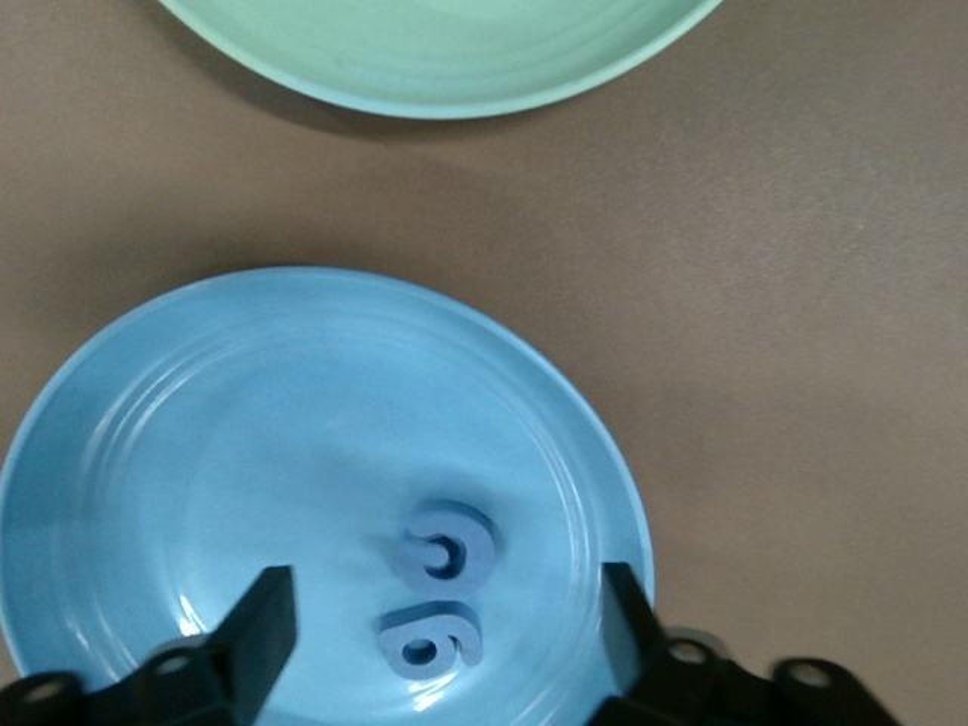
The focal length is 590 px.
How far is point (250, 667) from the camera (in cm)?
12.2
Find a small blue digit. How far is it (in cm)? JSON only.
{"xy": [425, 636], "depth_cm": 19.4}
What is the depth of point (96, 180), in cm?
18.0
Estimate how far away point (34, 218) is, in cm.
18.2
